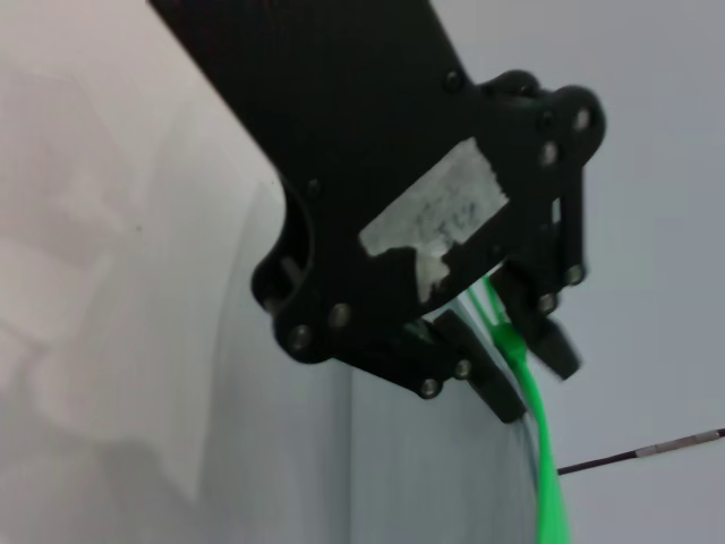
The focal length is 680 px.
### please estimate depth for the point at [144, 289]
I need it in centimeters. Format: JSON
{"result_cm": 32.1}

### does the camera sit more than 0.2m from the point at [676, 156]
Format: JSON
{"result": true}

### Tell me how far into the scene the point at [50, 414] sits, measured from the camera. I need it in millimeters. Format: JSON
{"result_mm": 267}

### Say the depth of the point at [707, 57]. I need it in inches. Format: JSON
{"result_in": 16.0}

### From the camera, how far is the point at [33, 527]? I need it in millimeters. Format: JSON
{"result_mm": 247}

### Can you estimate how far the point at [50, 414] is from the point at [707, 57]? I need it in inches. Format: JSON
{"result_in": 15.6}

